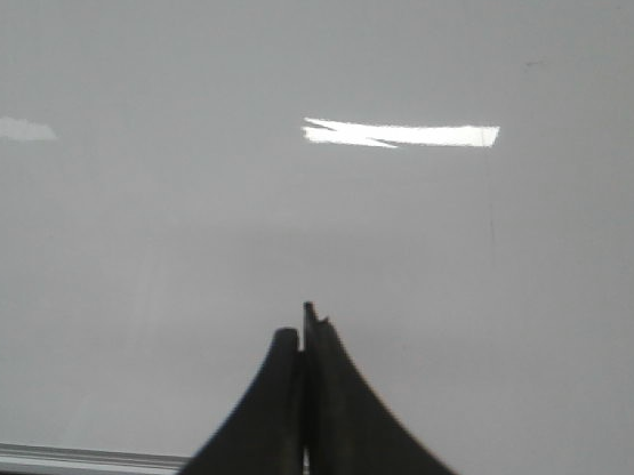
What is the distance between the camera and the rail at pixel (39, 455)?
Looks like 36.9cm.
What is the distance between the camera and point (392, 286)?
Looks like 34.2cm.
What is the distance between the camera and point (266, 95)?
Looks like 33.4cm.
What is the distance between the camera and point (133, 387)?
Looks like 36.0cm.
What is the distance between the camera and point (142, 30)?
Looks like 33.5cm.
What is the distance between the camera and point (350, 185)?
Looks like 33.7cm.
